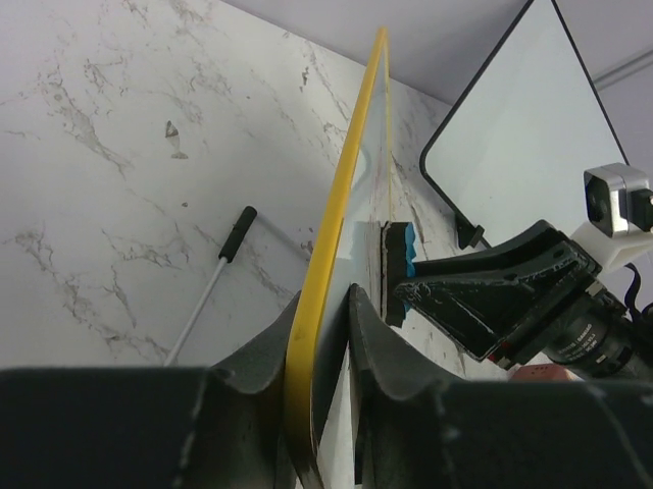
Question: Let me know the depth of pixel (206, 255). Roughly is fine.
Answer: 28 cm.

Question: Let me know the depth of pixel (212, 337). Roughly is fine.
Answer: 26 cm.

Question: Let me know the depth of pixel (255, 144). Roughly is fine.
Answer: 34 cm.

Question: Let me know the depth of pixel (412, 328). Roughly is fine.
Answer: 42 cm.

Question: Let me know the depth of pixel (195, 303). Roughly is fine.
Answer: 26 cm.

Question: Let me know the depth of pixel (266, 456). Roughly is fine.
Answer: 6 cm.

